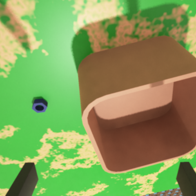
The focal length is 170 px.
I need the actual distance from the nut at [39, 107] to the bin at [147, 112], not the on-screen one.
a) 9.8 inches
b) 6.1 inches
b
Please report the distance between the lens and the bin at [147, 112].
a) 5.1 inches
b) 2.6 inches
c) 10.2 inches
c
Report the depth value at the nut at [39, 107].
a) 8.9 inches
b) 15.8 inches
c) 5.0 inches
a
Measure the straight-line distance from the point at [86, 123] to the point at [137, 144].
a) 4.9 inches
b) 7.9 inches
a
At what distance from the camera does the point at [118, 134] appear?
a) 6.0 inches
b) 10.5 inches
b
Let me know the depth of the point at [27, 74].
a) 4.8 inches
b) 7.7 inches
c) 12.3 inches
b
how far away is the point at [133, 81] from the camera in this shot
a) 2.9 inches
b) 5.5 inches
b
